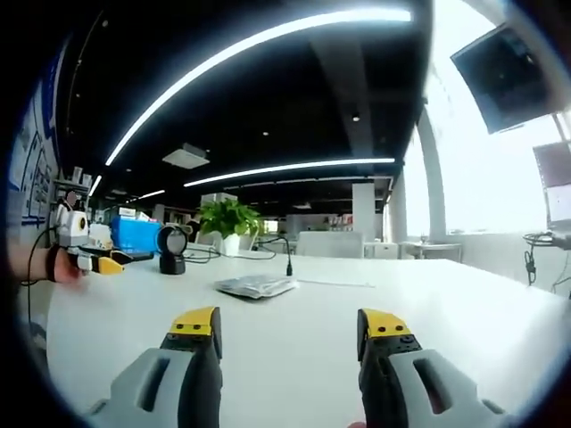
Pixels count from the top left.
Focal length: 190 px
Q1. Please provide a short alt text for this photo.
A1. A robotic gripper faces a white table in an office with a dark ceiling and bright strip lights.

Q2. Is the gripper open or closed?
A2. It is open.

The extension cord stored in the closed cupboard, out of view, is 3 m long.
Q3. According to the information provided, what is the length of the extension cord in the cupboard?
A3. The extension cord is stated to be 3 m long.

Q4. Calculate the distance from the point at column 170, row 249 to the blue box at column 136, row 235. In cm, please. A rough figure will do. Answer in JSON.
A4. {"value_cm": 35}

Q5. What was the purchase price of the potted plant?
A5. The photo cannot show that.

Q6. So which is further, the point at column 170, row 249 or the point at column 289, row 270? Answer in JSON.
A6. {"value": "point at column 289, row 270"}

